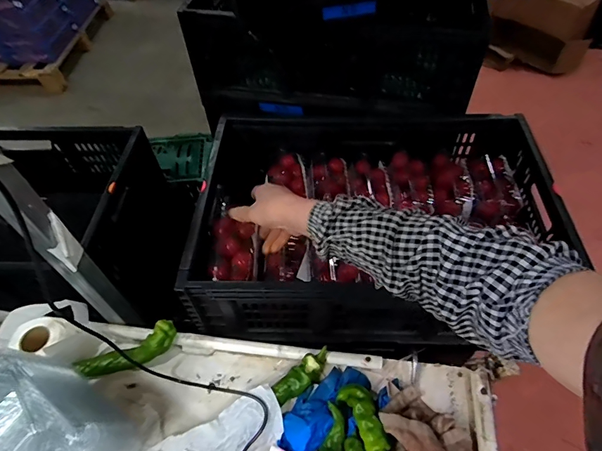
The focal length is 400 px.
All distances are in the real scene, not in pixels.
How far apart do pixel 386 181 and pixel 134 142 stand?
57.7 cm

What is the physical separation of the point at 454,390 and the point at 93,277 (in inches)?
22.26

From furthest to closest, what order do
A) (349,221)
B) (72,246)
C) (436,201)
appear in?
(436,201) > (72,246) > (349,221)

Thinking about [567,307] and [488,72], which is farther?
[488,72]

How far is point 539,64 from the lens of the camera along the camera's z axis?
7.734 feet

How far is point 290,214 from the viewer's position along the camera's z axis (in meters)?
0.493

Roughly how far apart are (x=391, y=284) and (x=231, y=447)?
33.8cm

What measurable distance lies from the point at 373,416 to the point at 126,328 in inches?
16.16

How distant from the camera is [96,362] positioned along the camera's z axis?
2.012 feet

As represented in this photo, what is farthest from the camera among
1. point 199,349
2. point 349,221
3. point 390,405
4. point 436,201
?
point 436,201

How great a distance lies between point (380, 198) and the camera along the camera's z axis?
739 millimetres

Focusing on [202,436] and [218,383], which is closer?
[202,436]

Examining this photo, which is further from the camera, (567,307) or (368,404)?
(368,404)

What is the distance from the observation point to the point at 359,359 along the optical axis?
0.615 metres

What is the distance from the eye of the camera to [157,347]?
608mm

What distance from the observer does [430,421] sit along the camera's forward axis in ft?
1.847

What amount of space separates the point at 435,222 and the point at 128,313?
1.682 ft

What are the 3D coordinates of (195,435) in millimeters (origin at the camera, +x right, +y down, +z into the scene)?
(-143, 287, 545)

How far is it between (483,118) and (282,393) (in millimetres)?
610

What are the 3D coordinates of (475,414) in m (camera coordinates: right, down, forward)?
(0.262, 0.284, 0.583)

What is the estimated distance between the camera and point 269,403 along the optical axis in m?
0.562

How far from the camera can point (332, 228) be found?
46.0 cm

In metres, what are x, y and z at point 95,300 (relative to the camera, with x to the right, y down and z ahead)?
(-0.299, 0.109, 0.589)
